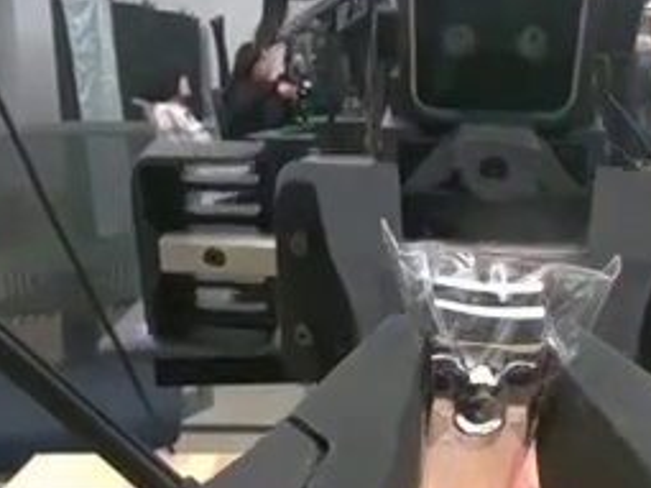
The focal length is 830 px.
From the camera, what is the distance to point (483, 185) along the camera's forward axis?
0.209m

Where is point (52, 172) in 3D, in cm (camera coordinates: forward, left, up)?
(207.3, 65.2, 17.6)

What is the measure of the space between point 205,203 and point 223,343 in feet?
0.123

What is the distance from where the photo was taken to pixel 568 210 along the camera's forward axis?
201 millimetres

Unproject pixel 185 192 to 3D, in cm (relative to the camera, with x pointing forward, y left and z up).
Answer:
(21.9, 3.6, 1.3)

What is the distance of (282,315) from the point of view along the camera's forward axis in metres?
0.200

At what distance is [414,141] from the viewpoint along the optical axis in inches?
8.45

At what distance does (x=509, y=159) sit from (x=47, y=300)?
6.397 ft

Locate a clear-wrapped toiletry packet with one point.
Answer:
[486,333]

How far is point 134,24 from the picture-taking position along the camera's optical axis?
16.264 ft

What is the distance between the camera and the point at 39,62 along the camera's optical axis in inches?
214.43

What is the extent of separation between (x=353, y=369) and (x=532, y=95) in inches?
5.57

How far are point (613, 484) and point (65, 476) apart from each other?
0.756 meters

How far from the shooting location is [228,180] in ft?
0.709

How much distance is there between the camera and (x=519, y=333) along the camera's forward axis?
9.6 cm
